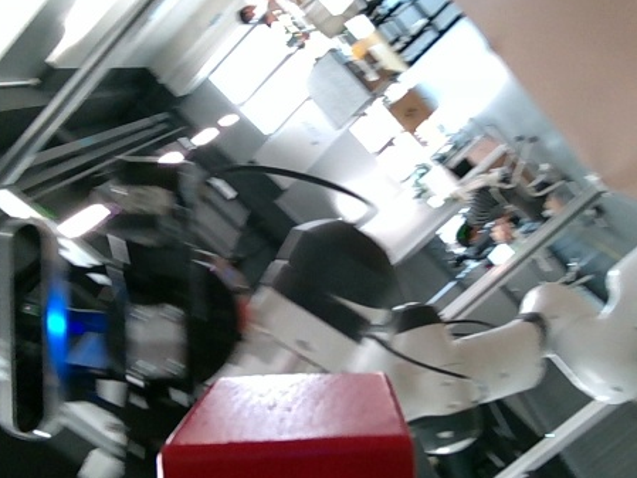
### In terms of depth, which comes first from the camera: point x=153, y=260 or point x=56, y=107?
point x=153, y=260

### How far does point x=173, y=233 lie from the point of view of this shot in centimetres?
25.4

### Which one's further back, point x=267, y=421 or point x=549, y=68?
point x=549, y=68

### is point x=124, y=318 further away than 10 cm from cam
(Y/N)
Y

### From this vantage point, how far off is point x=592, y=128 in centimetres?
120.2

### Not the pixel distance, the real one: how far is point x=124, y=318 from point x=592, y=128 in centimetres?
121.2

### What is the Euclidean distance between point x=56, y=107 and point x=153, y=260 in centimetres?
124.1

